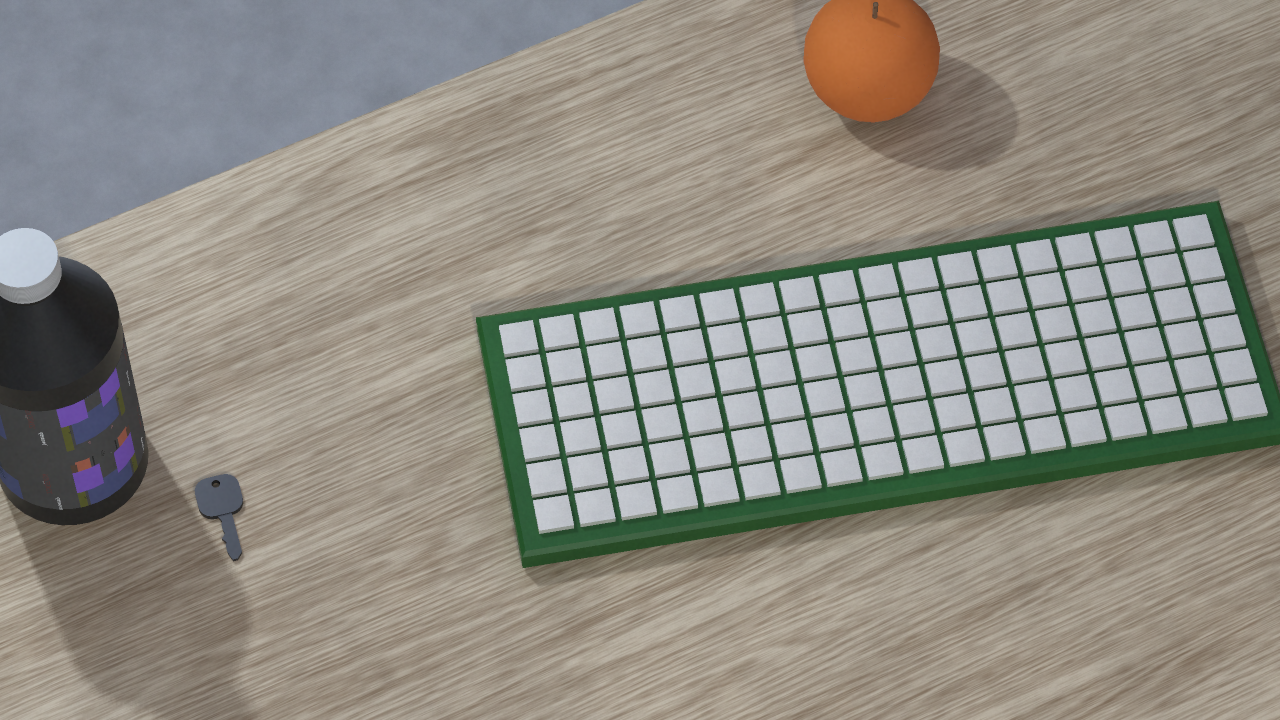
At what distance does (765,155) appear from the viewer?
1902 millimetres

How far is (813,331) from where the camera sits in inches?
72.01

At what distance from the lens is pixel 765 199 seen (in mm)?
1888

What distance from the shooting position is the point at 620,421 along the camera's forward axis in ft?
5.918

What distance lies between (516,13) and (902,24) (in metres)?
1.270

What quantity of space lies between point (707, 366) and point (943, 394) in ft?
0.359

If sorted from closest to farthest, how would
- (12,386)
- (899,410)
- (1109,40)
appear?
1. (12,386)
2. (899,410)
3. (1109,40)

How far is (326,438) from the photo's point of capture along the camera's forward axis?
5.969ft

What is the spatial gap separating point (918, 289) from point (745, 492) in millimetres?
137

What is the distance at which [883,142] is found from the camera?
1.905m

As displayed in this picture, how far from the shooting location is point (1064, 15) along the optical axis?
1945 millimetres

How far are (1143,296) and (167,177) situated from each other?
134.1cm

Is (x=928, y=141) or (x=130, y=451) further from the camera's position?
(x=928, y=141)

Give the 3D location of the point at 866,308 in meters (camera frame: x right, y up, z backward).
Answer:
(0.106, 0.024, -1.839)

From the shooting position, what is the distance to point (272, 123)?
306.0cm

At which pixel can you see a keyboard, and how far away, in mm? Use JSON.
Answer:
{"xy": [876, 383], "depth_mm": 1814}

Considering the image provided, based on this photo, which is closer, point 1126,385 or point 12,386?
point 12,386

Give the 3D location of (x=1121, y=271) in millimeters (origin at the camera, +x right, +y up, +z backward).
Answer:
(226, 41, -1846)
